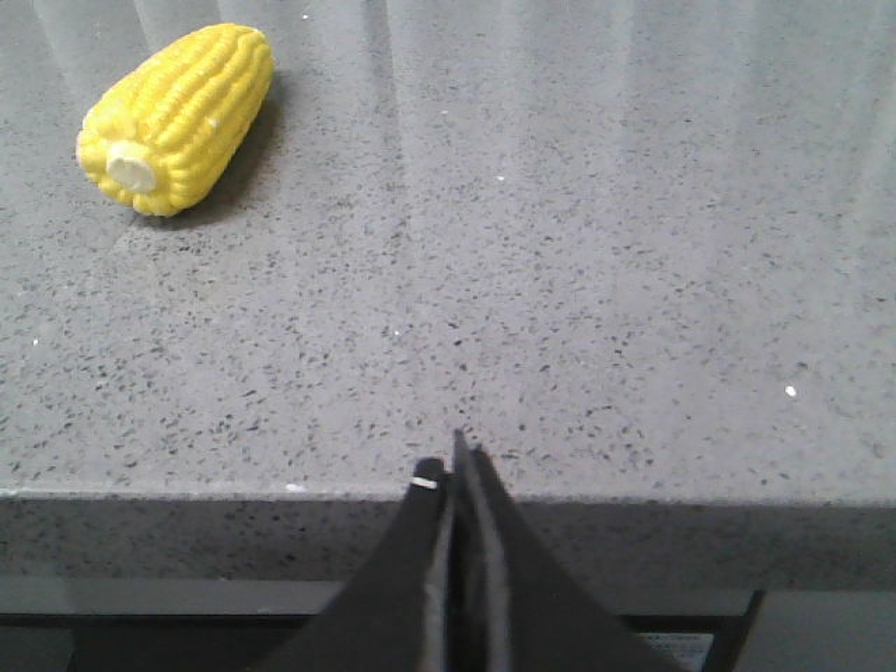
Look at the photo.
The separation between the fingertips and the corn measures 19.9cm.
